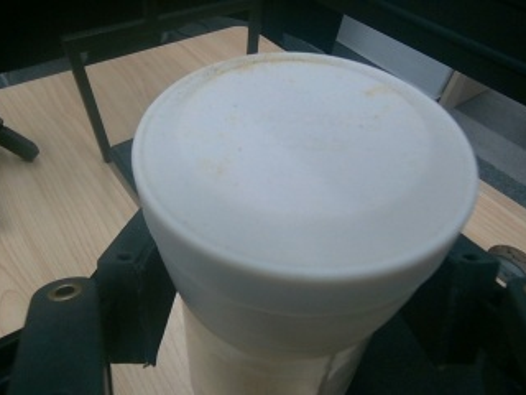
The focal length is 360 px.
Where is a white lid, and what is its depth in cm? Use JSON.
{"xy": [306, 170], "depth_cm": 6.0}
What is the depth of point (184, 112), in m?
0.07
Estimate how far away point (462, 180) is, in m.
0.06
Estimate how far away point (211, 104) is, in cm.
7.0
